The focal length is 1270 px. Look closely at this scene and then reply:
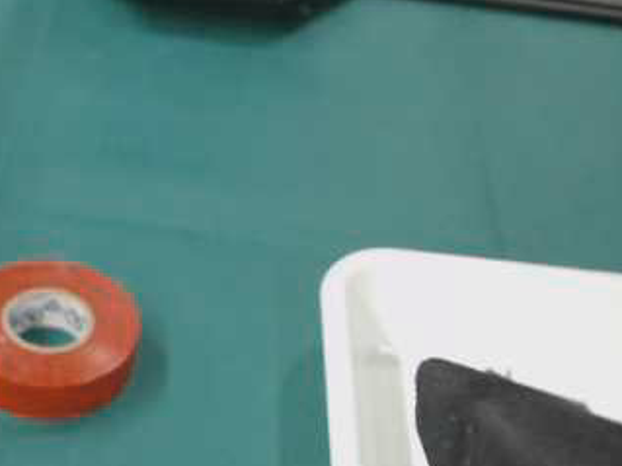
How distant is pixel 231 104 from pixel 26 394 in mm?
248

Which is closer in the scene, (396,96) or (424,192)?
(424,192)

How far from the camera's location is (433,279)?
52.7cm

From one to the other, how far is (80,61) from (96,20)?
43mm

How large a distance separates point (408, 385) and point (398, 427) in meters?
0.026

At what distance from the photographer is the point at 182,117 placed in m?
0.651

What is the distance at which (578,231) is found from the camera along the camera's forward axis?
0.636m

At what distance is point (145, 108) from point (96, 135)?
0.037 meters

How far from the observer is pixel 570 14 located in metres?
0.807

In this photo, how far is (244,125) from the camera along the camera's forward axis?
0.655 meters

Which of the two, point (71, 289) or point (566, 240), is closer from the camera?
point (71, 289)

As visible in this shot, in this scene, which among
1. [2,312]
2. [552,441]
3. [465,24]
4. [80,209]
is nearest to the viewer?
[552,441]

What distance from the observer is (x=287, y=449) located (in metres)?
0.486

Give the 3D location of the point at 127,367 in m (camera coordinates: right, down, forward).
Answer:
(-0.071, 0.052, 0.489)

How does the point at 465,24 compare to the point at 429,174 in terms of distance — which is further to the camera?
the point at 465,24

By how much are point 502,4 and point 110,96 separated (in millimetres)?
272

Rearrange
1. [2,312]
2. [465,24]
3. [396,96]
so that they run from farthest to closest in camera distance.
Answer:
1. [465,24]
2. [396,96]
3. [2,312]

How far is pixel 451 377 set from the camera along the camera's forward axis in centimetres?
14.1

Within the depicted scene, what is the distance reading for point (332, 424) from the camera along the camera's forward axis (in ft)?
1.449

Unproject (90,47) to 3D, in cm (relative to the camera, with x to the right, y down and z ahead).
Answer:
(-11.9, -10.0, 68.7)

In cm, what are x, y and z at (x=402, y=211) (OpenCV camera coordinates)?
(4.4, -1.0, 62.1)

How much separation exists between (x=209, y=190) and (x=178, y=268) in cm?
6.2

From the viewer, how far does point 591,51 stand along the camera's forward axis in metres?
0.780
